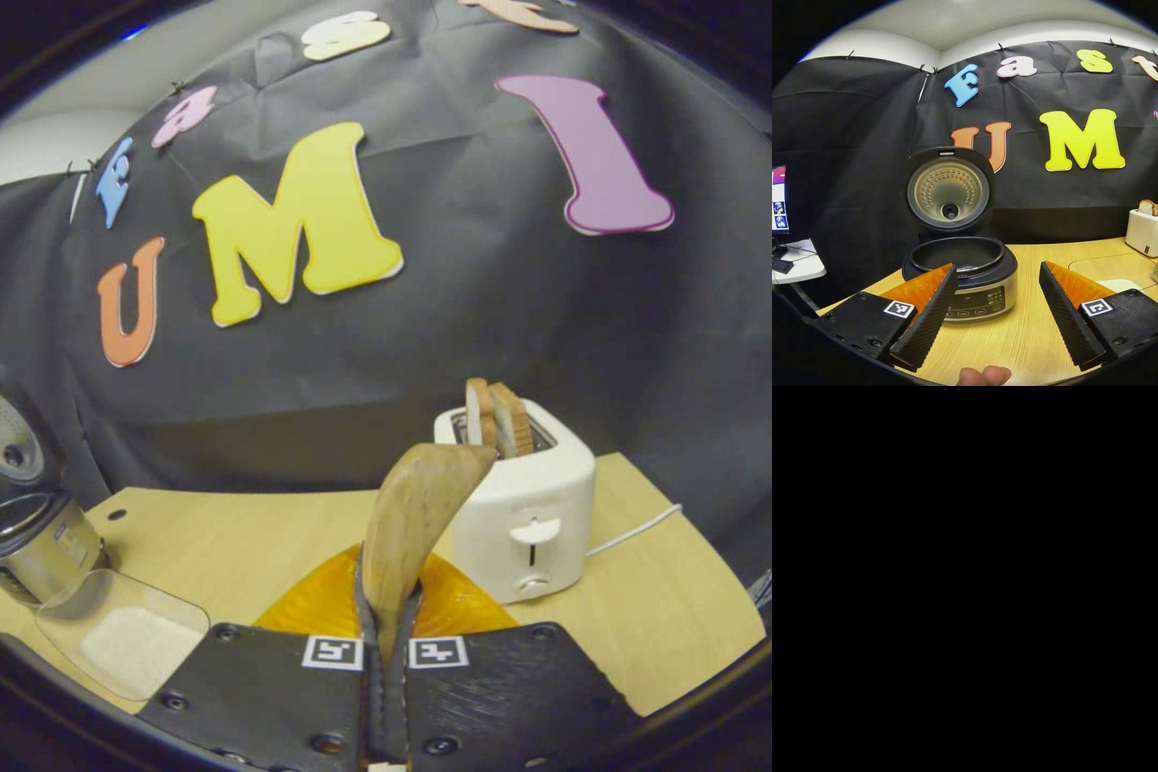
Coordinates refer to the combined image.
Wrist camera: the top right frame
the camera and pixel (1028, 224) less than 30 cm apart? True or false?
false
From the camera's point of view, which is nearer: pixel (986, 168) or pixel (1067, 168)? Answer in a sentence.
Depth-wise, of pixel (986, 168) and pixel (1067, 168), the nearer is pixel (986, 168).
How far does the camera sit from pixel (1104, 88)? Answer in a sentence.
The z-distance from the camera to pixel (1104, 88) is 41.0 cm.
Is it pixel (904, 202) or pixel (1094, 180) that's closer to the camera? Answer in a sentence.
When pixel (904, 202) and pixel (1094, 180) are compared by distance to the camera, the closer is pixel (904, 202).
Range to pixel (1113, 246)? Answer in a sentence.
Measured from the camera, pixel (1113, 246) is 43.5 cm away.
